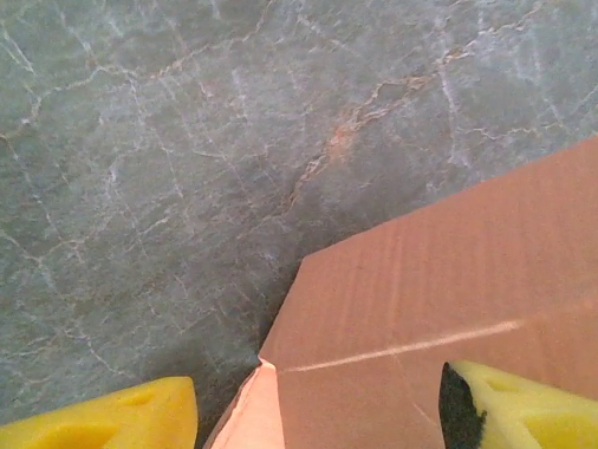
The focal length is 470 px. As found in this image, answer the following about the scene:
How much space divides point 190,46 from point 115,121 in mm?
33

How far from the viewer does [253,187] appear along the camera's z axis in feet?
0.516

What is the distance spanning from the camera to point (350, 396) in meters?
0.119

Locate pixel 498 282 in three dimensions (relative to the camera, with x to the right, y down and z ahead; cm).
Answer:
(4.2, 1.2, 9.6)

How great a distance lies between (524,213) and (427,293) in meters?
0.029

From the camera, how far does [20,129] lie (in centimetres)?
12.1

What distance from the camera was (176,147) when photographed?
0.467ft

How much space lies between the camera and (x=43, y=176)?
12.5cm

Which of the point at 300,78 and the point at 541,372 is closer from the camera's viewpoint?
the point at 541,372

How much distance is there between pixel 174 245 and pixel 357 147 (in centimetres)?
7.8

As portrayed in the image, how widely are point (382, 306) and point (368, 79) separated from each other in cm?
9.7

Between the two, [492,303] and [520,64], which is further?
[520,64]

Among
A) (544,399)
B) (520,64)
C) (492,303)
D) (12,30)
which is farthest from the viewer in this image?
(520,64)

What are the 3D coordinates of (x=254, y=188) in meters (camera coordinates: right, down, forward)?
(-0.015, -0.012, 0.158)

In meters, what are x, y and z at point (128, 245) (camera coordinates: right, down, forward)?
(-0.050, 0.006, 0.138)

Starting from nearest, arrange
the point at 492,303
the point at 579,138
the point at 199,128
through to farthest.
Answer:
the point at 492,303, the point at 199,128, the point at 579,138

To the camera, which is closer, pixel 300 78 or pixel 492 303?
pixel 492 303

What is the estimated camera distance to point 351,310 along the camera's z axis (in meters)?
0.127

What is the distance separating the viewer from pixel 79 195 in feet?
0.427

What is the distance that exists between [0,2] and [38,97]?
24mm

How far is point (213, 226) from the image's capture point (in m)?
0.151

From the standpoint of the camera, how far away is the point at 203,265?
15.1 cm

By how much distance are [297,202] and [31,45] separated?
0.301 feet
